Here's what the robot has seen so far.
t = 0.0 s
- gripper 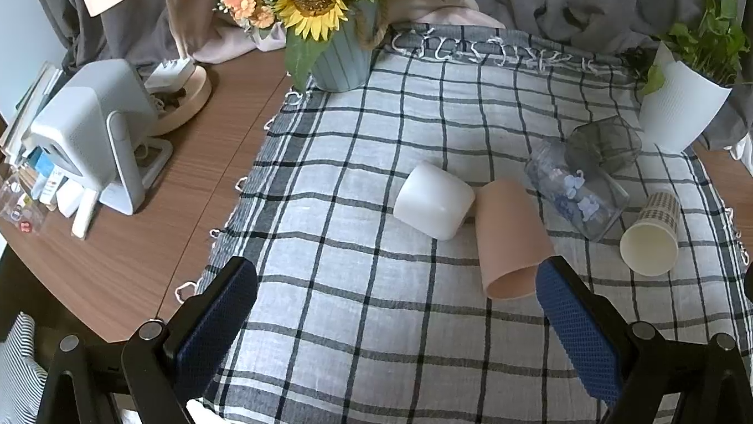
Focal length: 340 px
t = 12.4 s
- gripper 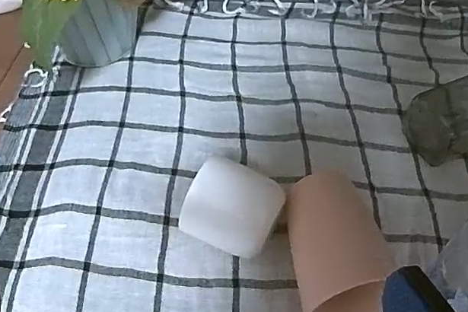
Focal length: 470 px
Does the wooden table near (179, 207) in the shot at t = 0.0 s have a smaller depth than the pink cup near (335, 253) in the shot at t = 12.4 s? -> No.
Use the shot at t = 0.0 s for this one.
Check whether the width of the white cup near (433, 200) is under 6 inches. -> Yes.
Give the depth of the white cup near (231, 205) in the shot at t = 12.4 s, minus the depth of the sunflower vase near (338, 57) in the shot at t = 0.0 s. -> -5.3 inches.
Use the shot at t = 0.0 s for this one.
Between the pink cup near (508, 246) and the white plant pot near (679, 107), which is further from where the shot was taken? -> The white plant pot.
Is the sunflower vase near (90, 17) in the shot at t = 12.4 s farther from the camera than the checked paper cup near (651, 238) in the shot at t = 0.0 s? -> Yes.
